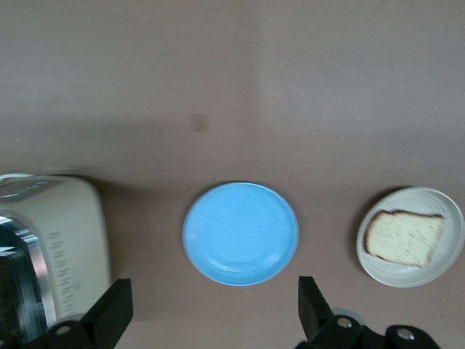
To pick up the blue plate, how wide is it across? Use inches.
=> Best guess: 8.0 in.
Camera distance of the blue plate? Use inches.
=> 20.1 in or so.
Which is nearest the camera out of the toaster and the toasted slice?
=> It's the toaster.
